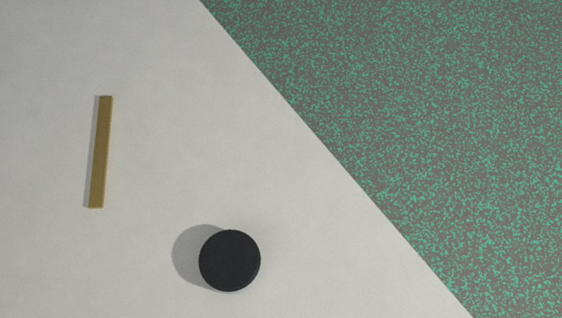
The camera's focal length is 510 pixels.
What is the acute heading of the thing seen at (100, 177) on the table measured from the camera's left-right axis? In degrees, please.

Roughly 88°.

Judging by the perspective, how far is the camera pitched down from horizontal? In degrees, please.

Roughly 68°.

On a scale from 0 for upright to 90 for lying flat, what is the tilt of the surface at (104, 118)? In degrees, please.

Roughly 90°.

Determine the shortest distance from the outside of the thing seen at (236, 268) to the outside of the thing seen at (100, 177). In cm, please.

Roughly 17 centimeters.

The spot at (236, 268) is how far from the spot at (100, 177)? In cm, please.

Roughly 25 centimeters.

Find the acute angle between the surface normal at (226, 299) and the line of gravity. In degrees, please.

Roughly 0°.

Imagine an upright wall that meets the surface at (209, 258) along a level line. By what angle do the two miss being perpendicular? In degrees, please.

Roughly 0°.

